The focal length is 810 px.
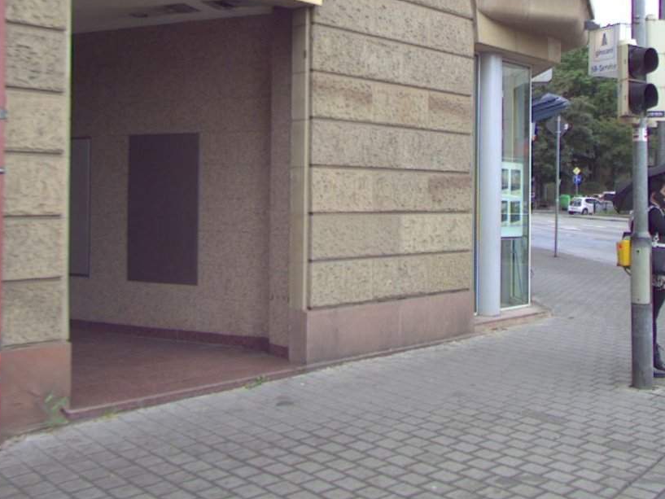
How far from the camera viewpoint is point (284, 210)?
702 cm

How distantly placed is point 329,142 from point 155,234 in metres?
2.14

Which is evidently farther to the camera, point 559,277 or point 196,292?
point 559,277

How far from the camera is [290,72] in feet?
22.6

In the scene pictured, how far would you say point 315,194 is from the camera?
678 centimetres

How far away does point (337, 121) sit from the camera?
22.7ft

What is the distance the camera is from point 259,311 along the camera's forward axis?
7477 millimetres

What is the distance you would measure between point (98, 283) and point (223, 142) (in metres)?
2.02

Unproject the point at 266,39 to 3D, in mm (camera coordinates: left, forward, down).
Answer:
(615, 7316, -1858)

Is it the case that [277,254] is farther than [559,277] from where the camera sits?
No

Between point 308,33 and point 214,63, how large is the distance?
1239mm

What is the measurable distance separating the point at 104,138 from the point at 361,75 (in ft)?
9.15

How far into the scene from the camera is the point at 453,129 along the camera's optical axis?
26.6 feet

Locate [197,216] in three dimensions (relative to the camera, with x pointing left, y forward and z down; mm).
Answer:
(1303, 7712, -309)

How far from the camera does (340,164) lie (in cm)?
698

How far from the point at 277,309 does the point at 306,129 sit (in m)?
1.54

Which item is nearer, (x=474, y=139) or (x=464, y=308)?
(x=464, y=308)

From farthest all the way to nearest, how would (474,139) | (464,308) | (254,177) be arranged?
(474,139) > (464,308) > (254,177)

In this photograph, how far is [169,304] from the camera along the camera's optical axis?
7881 mm

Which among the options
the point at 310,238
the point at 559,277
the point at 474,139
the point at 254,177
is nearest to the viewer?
the point at 310,238

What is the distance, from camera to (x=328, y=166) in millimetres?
6877

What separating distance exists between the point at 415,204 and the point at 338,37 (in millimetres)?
1750

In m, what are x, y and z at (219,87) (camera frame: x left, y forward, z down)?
(1.07, 7.52, -1.47)
